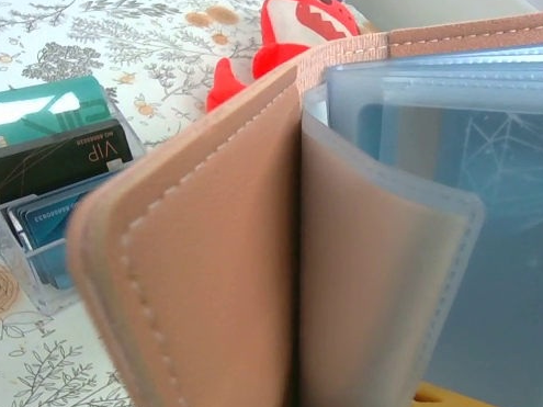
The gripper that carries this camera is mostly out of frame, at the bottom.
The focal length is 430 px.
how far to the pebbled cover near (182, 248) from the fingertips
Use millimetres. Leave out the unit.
59

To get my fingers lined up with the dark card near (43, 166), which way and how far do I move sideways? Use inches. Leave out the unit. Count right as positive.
-6.6

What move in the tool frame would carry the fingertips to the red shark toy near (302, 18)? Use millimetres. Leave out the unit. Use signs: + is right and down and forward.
(-10, -87, 421)

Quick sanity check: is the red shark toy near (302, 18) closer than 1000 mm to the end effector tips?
yes

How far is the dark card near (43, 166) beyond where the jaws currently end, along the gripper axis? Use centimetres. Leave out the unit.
18.9

